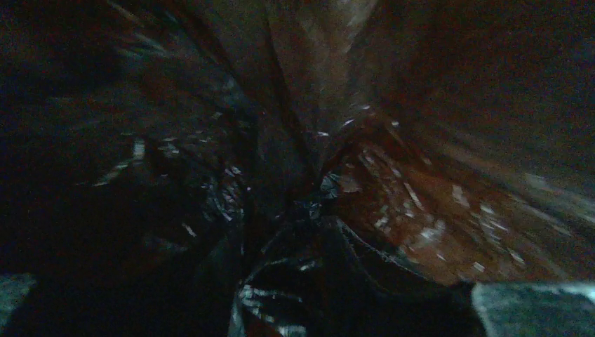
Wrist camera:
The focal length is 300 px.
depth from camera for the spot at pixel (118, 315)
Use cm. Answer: 4.5 cm.
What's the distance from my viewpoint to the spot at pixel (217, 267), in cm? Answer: 9.4 cm.
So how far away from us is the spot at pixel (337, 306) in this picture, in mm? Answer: 87 mm.
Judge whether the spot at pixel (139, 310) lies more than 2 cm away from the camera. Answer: Yes.
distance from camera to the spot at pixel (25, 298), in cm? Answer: 3.2 cm.
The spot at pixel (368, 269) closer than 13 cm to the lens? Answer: Yes.
